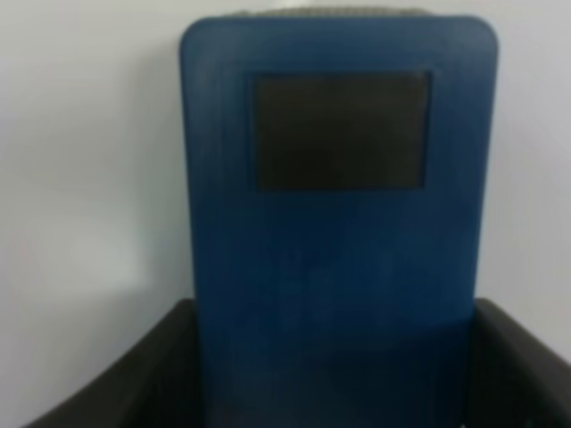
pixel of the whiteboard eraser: (339, 232)
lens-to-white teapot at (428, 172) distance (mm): No white teapot in this image.
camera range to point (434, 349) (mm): 103
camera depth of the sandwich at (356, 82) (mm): No sandwich visible.
